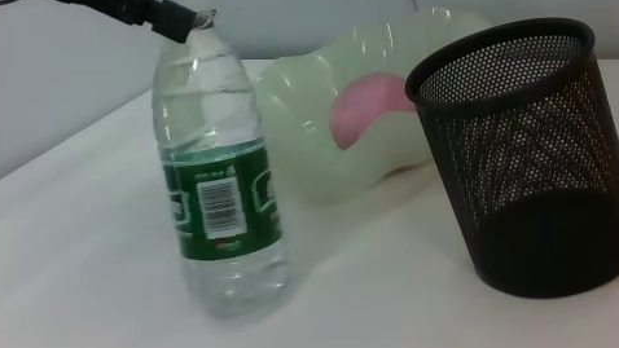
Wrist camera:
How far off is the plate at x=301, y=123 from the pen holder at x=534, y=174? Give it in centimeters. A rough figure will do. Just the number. 31
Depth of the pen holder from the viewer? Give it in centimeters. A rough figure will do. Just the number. 34
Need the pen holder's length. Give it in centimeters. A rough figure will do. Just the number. 13
